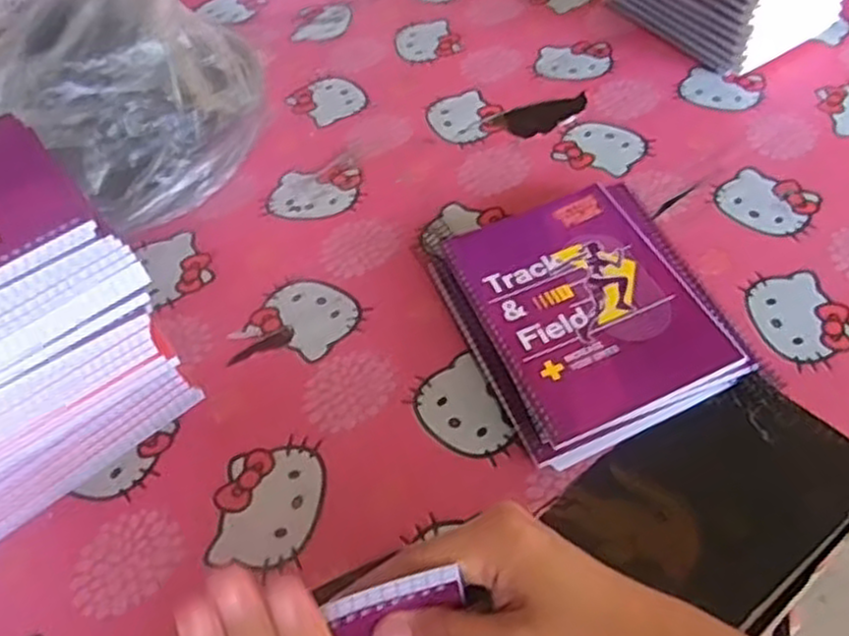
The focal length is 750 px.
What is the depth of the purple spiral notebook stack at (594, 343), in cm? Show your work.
Edge pixels: (528, 210), (647, 429)
Physical size: about 18.4 cm
Size in pixels = sqrt((647 - 528)^2 + (429 - 210)^2) = 249 px
Distance = focal length * physical size / size in pixels = 750 * 18.4 / 249 = 55.4 cm
